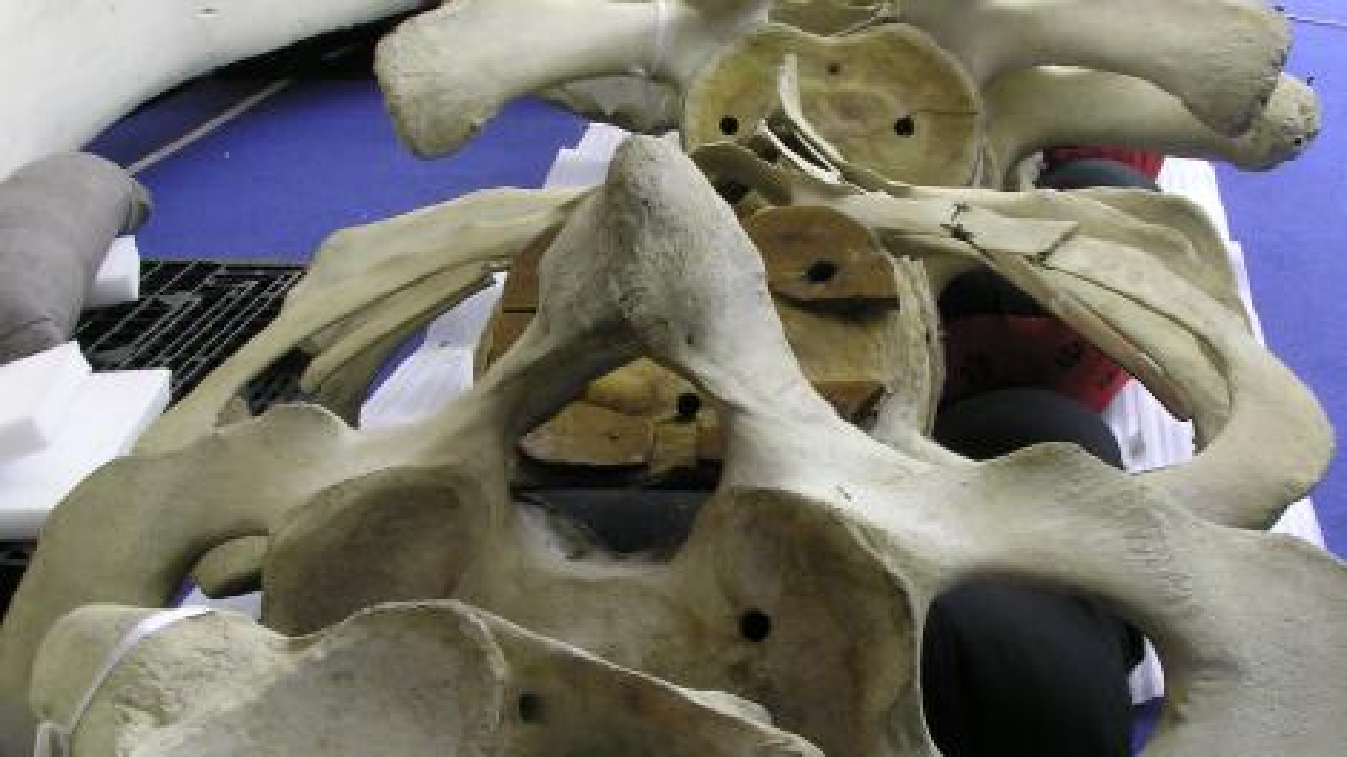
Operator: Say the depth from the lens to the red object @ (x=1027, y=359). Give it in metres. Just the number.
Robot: 2.18
